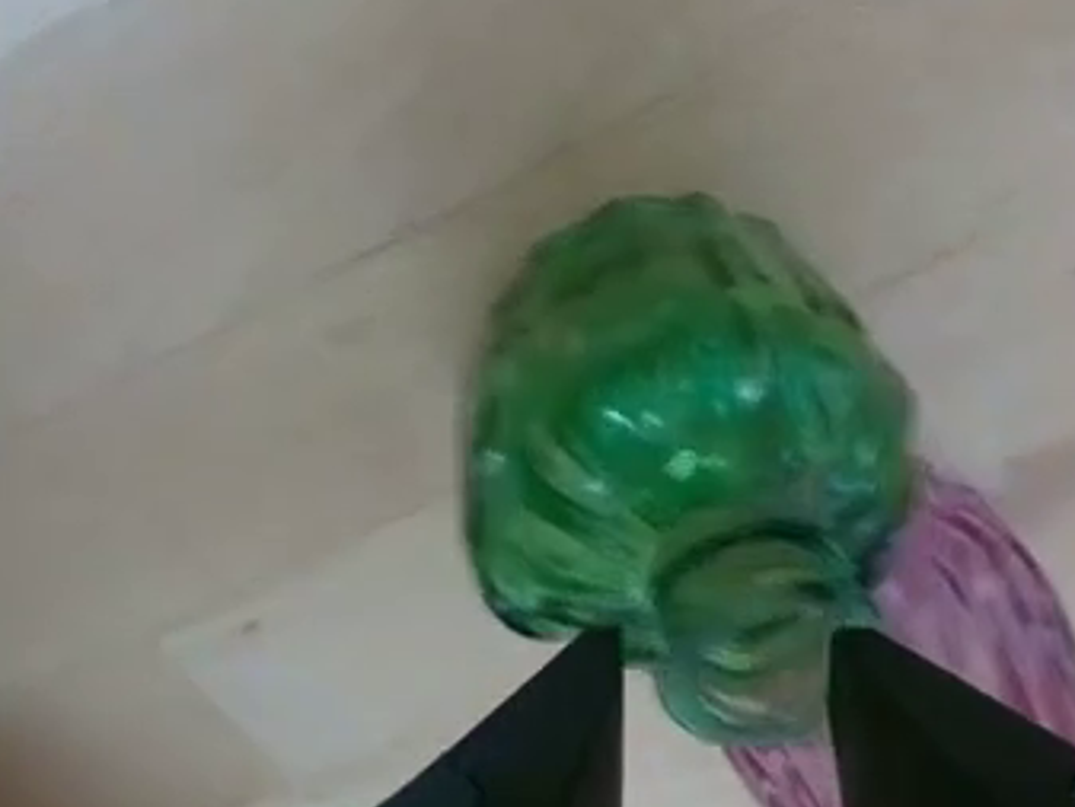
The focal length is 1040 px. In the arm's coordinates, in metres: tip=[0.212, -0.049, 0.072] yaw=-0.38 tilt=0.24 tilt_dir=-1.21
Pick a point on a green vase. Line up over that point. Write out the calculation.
Green vase: at (690, 457)
Going straight down, the gripper lands at: (692, 586)
Gap right in the picture ~ 0.002 m
Gap up in the picture ~ 0.012 m
Picture right, in the arm's axes = (cos(yaw), sin(yaw)) = (cos(-0.38), sin(-0.38)) = (0.929, -0.371)
Picture up, in the arm's axes = (-sin(yaw), cos(yaw)) = (0.371, 0.929)
Move = gap right * picture right + gap up * picture up = 0.002 * (0.929, -0.371) + 0.012 * (0.371, 0.929) = (0.006, 0.010) m
New position = tip + move = (0.212, -0.049) + (0.006, 0.010) = (0.218, -0.039) m
Distance to move = sqrt(0.006**2 + 0.010**2) = 0.012 m
Lined up before the move (within 0.02 m)? 0.012 < 0.02, so yes
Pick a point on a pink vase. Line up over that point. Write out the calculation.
Pink vase: at (955, 623)
Going straight down, the gripper lands at: (692, 586)
Gap right in the picture ~ 0.053 m
Gap up in the picture ~ -0.035 m
Picture right, in the arm's axes = (cos(yaw), sin(yaw)) = (cos(-0.38), sin(-0.38)) = (0.929, -0.371)
Picture up, in the arm's axes = (-sin(yaw), cos(yaw)) = (0.371, 0.929)
Move = gap right * picture right + gap up * picture up = 0.053 * (0.929, -0.371) + (-0.035) * (0.371, 0.929) = (0.036, -0.052) m
New position = tip + move = (0.212, -0.049) + (0.036, -0.052) = (0.248, -0.101) m
Distance to move = sqrt(0.036**2 + (-0.052)**2) = 0.063 m
Lined up before the move (within 0.02 m)? 0.063 >= 0.02, so no
